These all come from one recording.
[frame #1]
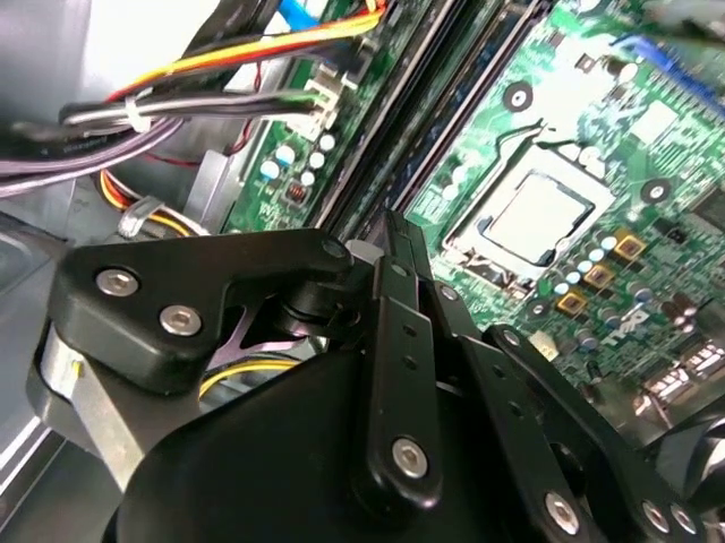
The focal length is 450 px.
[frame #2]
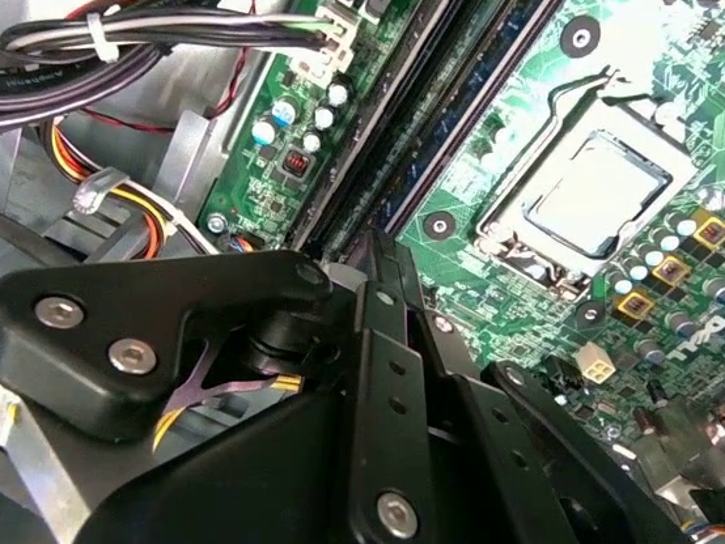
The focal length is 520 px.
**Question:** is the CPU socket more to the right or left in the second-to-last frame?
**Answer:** right

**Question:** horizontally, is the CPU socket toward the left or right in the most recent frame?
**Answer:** right

